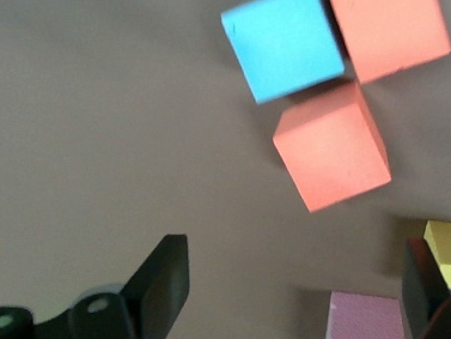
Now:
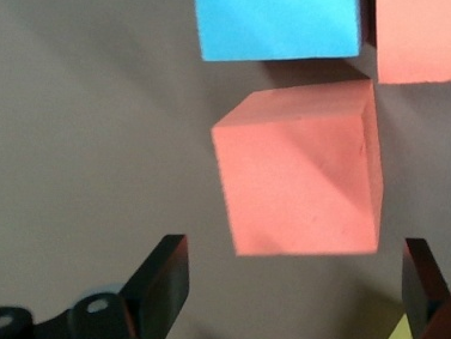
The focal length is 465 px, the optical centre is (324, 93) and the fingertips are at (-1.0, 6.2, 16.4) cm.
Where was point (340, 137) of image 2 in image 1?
[348, 122]
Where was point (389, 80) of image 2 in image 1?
[365, 79]
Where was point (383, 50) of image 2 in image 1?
[357, 63]
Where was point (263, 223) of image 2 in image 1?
[319, 186]
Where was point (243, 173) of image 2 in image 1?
[298, 160]
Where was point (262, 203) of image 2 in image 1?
[314, 174]
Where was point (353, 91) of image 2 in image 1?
[347, 92]
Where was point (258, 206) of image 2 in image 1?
[313, 177]
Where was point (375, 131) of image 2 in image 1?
[368, 112]
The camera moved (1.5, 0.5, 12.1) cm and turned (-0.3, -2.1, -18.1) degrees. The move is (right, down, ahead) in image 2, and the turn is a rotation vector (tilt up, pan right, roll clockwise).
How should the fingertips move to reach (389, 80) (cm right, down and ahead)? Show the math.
In image 1: (365, 79)
Lens distortion: small, but the point shifts too little to triangulate reliably
Estimated depth ~ 17.2 cm
Right of the camera = (x - centre x) * depth / focal length = (389 - 324) * 17.2 / 465 = 2.4 cm
Down from the camera = (y - centre y) * depth / focal length = (80 - 93) * 17.2 / 465 = -0.5 cm
Offset = (right, down, depth) - fingertips = (2.4, -0.5, 17.2) - (-1.0, 6.2, 16.4) = (3.4, -6.7, 0.8) cm
If I closed now, would that point be between the fingertips? no
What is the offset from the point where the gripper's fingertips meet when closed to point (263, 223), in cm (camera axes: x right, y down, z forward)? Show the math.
In image 1: (319, 186)
Lens distortion: small
Corrected for the turn = (319, 186) rotated by (0.3, 2.1, 18.1) degrees = (308, 180)
Shift in x = 308 - 263 = 45 px
Pixels from centre = 308 - 324 = -16 px
Depth = (focal length * move right - pixels from centre * move ahead) / shift = (465 * 1.5 - (-16) * 12.1) / 45 = (697.5 - (-193.6)) / 45 = 891.1 / 45 = 19.8 cm
Right of the camera = (x - centre x) * depth / focal length = (263 - 324) * 19.8 / 465 = -2.6 cm
Down from the camera = (y - centre y) * depth / focal length = (223 - 93) * 19.8 / 465 = 5.5 cm
Offset = (right, down, depth) - fingertips = (-2.6, 5.5, 19.8) - (-1.0, 6.2, 16.4) = (-1.6, -0.7, 3.4) cm
If I closed now, would that point be between the fingertips? no
